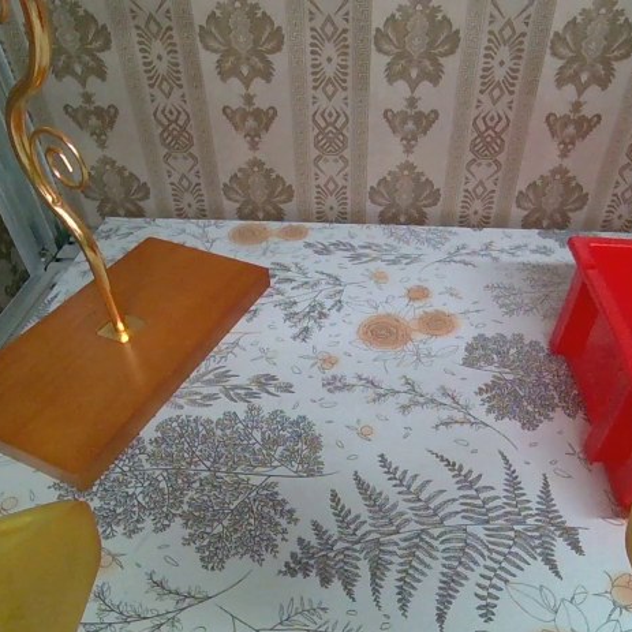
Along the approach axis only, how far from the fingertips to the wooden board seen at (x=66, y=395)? 21.0 cm
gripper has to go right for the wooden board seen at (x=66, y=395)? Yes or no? no
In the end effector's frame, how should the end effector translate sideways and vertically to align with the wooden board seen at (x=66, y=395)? 18.2 cm left; 11.1 cm down
